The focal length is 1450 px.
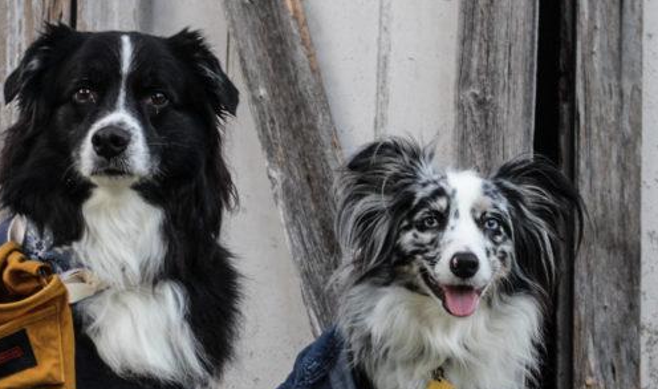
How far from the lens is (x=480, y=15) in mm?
4046

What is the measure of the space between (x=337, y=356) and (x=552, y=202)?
0.67 meters

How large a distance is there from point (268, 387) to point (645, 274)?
45.3 inches

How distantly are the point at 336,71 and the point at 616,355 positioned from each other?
1.15m

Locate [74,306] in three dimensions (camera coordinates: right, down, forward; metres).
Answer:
(-0.54, 0.24, 3.15)

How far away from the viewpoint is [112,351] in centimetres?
311

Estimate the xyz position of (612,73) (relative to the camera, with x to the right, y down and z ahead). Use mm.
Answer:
(808, -346, 4106)

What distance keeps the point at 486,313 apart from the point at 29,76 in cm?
120

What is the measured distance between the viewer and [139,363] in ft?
10.2

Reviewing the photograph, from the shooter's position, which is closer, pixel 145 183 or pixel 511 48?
pixel 145 183

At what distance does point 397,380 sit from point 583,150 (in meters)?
1.05

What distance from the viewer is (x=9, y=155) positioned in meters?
3.28

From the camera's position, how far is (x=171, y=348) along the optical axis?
10.4 ft

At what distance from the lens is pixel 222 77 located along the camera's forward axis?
337cm

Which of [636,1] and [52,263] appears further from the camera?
[636,1]

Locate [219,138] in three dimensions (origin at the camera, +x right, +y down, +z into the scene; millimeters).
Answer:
(-250, -127, 3380)

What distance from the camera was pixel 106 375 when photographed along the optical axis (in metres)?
3.11

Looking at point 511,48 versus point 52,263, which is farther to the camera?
point 511,48

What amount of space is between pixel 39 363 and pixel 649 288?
1.92 metres

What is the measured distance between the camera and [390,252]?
139 inches

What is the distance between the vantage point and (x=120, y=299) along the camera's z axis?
316 cm
